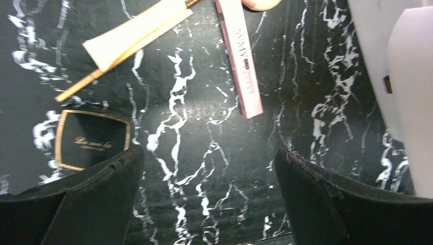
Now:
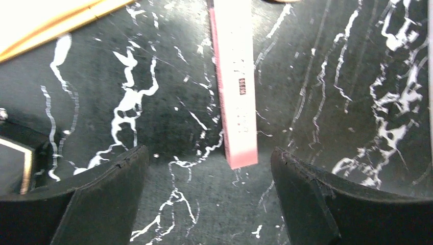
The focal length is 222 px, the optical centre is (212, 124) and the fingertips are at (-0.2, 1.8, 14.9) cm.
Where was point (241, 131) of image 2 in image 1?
[250, 92]
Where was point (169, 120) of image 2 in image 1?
[204, 93]
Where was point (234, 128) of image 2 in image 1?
[245, 91]
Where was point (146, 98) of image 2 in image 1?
[189, 81]
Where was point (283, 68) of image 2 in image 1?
[268, 50]
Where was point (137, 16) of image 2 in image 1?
[179, 32]
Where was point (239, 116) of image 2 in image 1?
[247, 82]
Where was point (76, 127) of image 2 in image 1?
[148, 106]
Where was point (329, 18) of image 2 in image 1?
[290, 15]
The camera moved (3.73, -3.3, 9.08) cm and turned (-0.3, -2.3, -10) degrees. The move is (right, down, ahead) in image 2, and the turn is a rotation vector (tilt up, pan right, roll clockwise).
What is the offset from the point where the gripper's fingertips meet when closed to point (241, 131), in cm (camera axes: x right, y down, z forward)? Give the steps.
In image 1: (250, 92)
Lens distortion: small
Corrected for the turn = (250, 92) rotated by (0.3, 2.3, 10) degrees = (264, 98)
Shift in y = 98 − 131 = -33 px
Pixels from centre = 98 − 124 = -26 px
Depth = (focal length × move down − pixels from centre × move ahead) ÷ shift = (222 × (-3.3) − (-26) × 9.08) ÷ (-33) = (-732.6 − (-236.08)) ÷ (-33) = -496.52 ÷ (-33) = 15.0 cm
Right of the camera = (x − centre x) × depth ÷ focal length = (241 − 212) × 15.0 ÷ 222 = 2.0 cm
Down from the camera = (y − centre y) × depth ÷ focal length = (131 − 124) × 15.0 ÷ 222 = 0.5 cm
Offset = (right, down, depth) − fingertips = (2.0, 0.5, 15.0) − (-0.2, 1.8, 14.9) = (2.2, -1.3, 0.1) cm
Between the fingers? maybe
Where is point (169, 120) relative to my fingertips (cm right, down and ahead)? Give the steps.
In image 1: (204, 93)
Lens distortion: small
Corrected for the turn = (204, 93) rotated by (0.3, 2.3, 10) degrees = (218, 92)
Shift in x = 218 − 169 = 49 px
Pixels from centre = 218 − 212 = 6 px
Depth = (focal length × move right − pixels from centre × move ahead) ÷ shift = (222 × 3.73 − 6 × 9.08) ÷ 49 = (828.06 − 54.48) ÷ 49 = 773.58 ÷ 49 = 15.8 cm
Right of the camera = (x − centre x) × depth ÷ focal length = (169 − 212) × 15.8 ÷ 222 = -3.1 cm
Down from the camera = (y − centre y) × depth ÷ focal length = (120 − 124) × 15.8 ÷ 222 = -0.3 cm
Offset = (right, down, depth) − fingertips = (-3.1, -0.3, 15.8) − (-0.2, 1.8, 14.9) = (-2.9, -2.1, 0.9) cm
Between the fingers? no
